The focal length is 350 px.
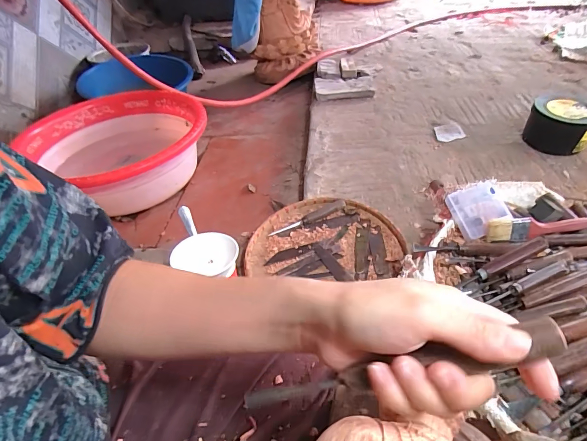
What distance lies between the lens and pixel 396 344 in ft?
0.587

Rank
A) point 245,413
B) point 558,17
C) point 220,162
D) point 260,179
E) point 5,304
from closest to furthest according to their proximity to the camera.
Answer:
point 5,304, point 245,413, point 260,179, point 220,162, point 558,17

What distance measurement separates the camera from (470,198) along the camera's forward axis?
1.957 ft

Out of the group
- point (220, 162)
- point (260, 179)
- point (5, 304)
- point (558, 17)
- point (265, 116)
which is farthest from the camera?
point (558, 17)

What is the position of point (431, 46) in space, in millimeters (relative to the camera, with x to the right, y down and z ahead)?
(561, -707, 1383)

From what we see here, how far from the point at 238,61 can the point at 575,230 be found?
5.149 ft

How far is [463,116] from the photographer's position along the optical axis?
950 millimetres

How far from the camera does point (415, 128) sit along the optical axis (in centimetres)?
93.3

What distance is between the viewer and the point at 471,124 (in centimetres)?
92.8

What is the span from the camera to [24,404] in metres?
0.222

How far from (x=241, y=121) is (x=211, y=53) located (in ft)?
2.193

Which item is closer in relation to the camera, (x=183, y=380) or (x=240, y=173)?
(x=183, y=380)

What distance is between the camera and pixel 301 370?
37.1cm

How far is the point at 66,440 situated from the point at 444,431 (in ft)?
0.835

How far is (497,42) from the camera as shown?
131.5 centimetres

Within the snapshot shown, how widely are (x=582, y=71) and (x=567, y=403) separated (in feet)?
3.773

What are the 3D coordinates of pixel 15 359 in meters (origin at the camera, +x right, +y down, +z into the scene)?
(-0.165, 0.083, 0.216)

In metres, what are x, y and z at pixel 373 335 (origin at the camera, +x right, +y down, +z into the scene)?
(0.043, 0.061, 0.182)

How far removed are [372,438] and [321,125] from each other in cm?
92.1

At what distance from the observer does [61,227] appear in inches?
9.75

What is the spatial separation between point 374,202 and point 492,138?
0.388 meters

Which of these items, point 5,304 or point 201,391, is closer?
point 5,304

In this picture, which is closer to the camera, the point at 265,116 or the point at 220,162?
the point at 220,162
